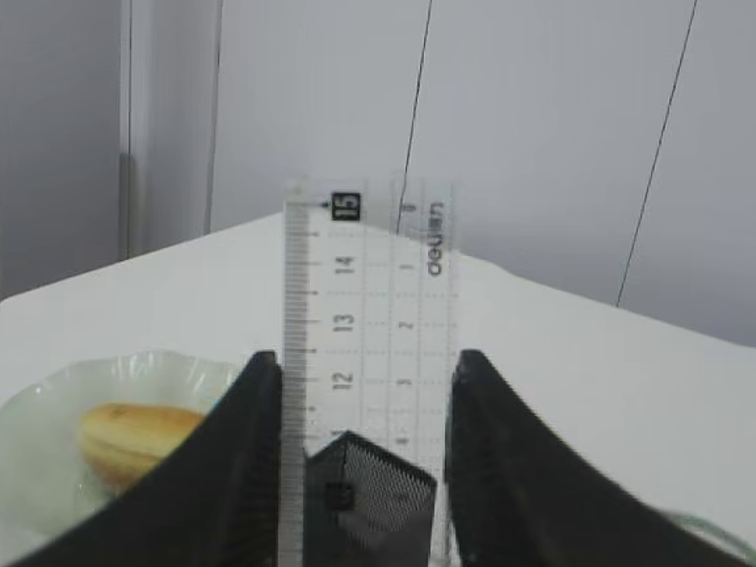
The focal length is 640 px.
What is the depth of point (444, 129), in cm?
113.9
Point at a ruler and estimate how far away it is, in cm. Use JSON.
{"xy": [372, 271], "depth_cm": 10.5}
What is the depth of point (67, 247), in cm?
150.9
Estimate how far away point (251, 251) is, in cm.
103.6
